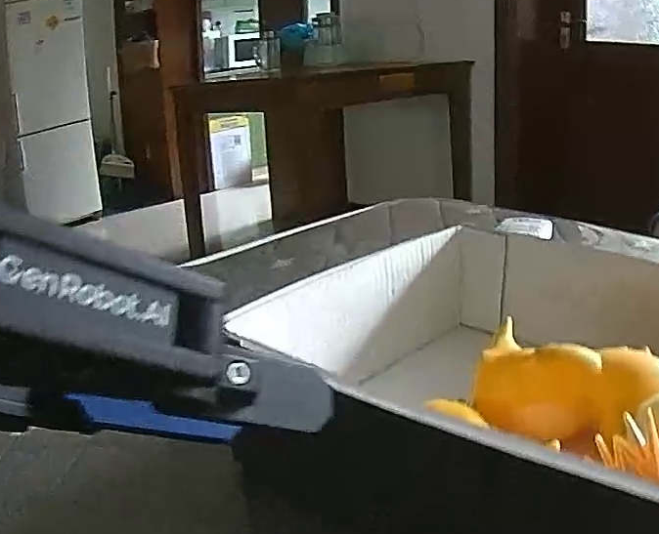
Could you estimate how far the surface at 400,462 is from the camera?
1) 0.2 ft
2) 0.8 ft
3) 0.4 ft
2
checking depth order, the surface at 402,222 or the surface at 165,20 nearer the camera?
1) the surface at 165,20
2) the surface at 402,222
2
Quick one: the surface at 74,455 nearer the lens than the surface at 69,14?
1) Yes
2) No
1
Give me the depth of the surface at 207,64.
1) 7.3 ft
2) 15.1 ft
3) 3.5 ft
4) 1.7 ft
2
distance the surface at 74,455 and the surface at 400,462
1) 0.3 ft
2) 0.4 ft
3) 0.7 ft
4) 0.2 ft
3
